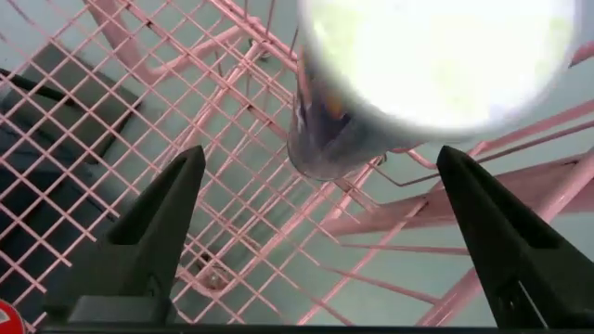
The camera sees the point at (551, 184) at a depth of 4.8 in.
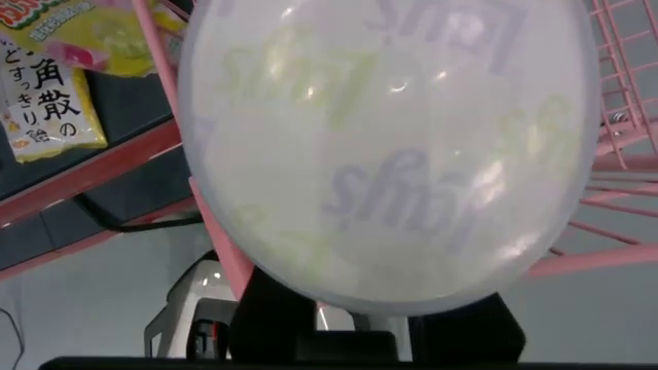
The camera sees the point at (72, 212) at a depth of 37.5 in.
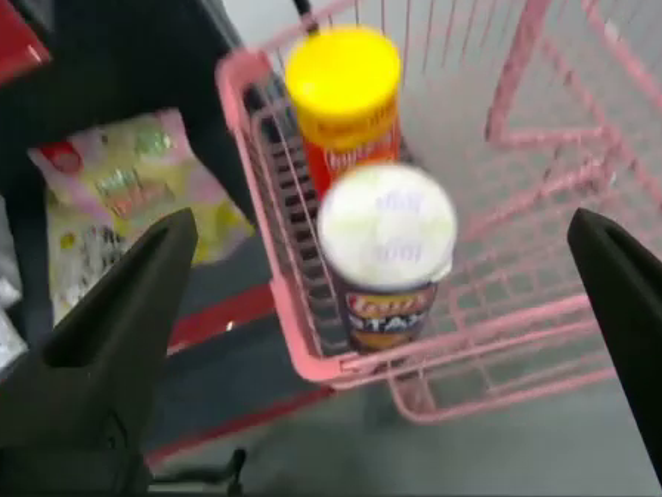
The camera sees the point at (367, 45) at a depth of 11.1 in.
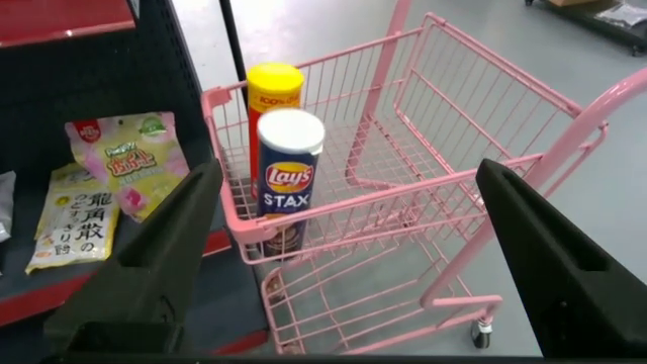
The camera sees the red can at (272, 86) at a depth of 15.0 in.
